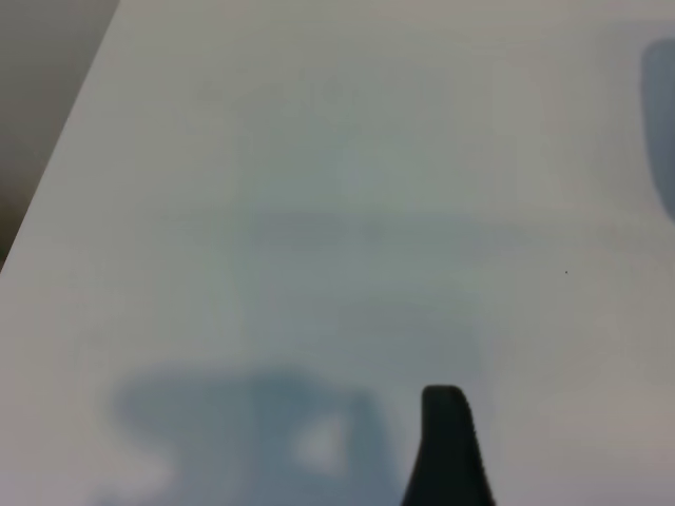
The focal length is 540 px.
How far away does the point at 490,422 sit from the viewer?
211mm

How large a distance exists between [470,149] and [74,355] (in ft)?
0.674

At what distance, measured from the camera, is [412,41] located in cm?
31.8

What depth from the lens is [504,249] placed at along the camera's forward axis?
0.818 ft

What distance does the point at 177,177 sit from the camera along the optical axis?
269mm

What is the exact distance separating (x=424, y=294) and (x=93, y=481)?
146 millimetres

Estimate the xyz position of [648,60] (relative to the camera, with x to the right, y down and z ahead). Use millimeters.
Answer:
(172, -101, 312)

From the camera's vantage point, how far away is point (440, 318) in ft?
0.761

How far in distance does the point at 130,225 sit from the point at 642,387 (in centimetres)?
23.1

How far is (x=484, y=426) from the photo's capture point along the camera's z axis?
0.209 metres

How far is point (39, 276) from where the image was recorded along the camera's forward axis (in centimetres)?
24.2

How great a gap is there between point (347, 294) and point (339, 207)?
4.6 centimetres

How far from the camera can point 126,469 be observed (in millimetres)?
202

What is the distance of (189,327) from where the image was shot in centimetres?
23.0

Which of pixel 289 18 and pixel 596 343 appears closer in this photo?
pixel 596 343

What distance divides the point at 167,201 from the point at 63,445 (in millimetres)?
112

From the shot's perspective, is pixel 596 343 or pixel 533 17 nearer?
pixel 596 343

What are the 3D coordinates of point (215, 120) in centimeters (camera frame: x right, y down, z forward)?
(-6.8, -6.2, 28.7)

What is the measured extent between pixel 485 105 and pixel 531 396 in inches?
6.08

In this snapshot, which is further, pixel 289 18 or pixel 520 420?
pixel 289 18

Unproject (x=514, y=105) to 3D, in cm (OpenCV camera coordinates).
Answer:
(9.1, -7.1, 29.3)
